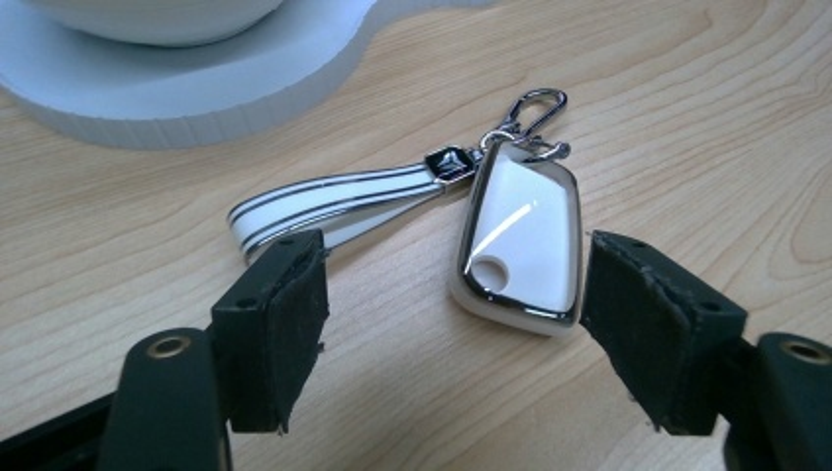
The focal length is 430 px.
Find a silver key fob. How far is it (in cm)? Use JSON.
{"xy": [515, 285], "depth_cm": 13.0}
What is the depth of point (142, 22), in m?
0.148
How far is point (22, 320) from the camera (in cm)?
12.9
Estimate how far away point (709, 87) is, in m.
0.209
